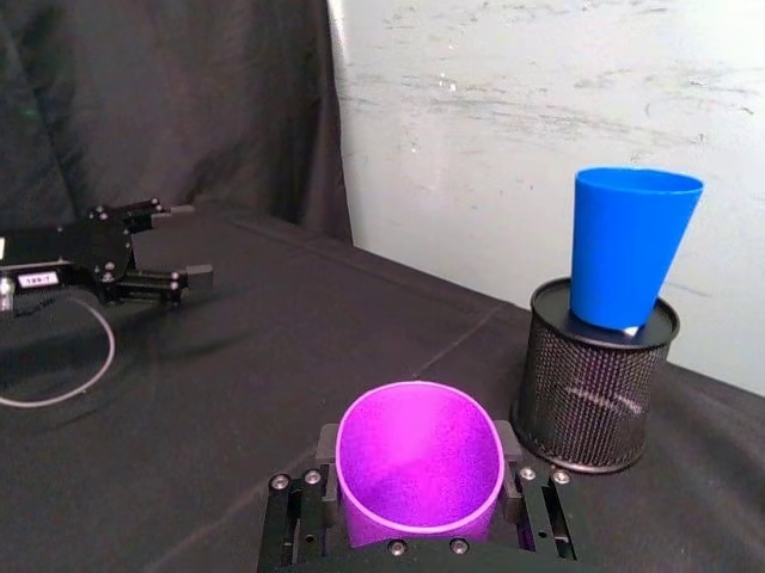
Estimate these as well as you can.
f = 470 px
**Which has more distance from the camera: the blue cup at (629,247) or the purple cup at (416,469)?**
The blue cup

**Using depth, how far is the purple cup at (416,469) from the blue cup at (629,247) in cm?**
16.1 centimetres

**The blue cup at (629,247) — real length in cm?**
10.0 centimetres

